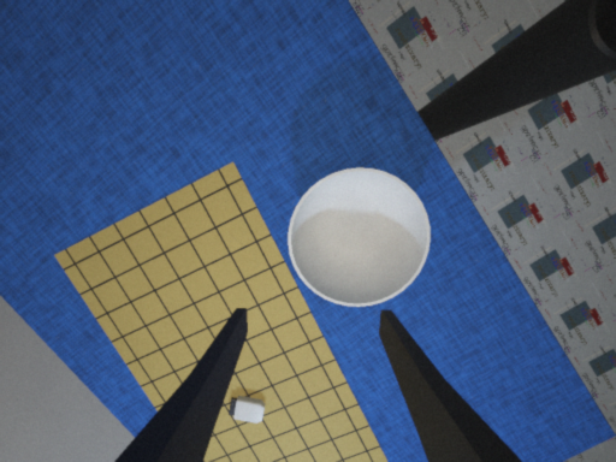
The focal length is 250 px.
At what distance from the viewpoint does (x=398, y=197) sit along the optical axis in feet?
0.829

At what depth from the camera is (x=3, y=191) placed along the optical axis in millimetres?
292

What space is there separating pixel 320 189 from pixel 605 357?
61.29 inches

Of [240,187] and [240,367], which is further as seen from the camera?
[240,367]

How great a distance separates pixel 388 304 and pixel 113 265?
33.3cm

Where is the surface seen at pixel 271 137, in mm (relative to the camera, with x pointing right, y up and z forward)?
(-40, 101, 273)

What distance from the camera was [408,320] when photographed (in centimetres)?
30.5

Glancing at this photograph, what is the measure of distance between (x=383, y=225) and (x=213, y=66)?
0.811 feet

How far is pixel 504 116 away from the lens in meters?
0.893

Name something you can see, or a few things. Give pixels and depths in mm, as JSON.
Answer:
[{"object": "plug", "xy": [247, 409], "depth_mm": 321}, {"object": "bowl", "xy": [359, 237], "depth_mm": 285}]

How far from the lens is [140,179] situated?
0.285m

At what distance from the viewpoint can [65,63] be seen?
10.49 inches

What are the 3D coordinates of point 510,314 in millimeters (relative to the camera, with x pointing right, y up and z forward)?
(242, -100, 300)

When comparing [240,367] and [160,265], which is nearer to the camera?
[160,265]

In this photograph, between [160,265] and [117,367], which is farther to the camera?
[117,367]

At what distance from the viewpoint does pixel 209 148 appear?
0.909 feet

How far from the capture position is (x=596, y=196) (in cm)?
93.1

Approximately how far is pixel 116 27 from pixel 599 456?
2.110 m
